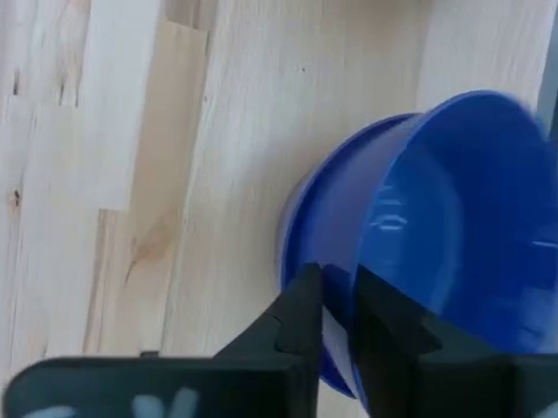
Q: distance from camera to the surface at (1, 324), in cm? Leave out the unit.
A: 27.2
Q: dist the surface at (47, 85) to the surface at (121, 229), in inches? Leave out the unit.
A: 4.4
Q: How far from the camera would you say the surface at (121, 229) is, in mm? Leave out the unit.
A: 292
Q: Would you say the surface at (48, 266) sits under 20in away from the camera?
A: yes
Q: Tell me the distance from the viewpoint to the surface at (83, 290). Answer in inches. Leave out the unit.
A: 11.3
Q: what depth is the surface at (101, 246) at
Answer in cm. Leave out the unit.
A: 28.8
